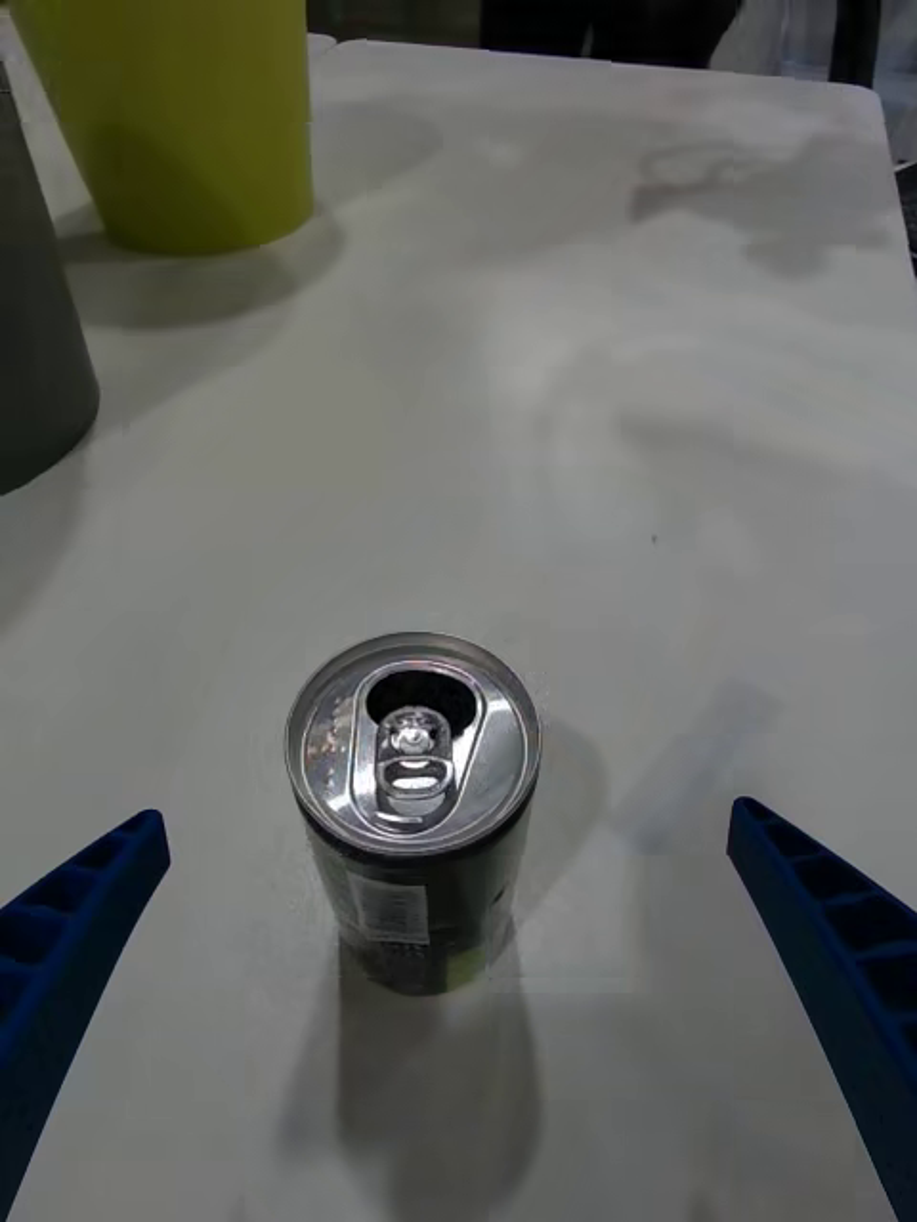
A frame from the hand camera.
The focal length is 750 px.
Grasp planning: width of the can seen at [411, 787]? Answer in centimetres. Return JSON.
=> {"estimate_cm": 4.6}
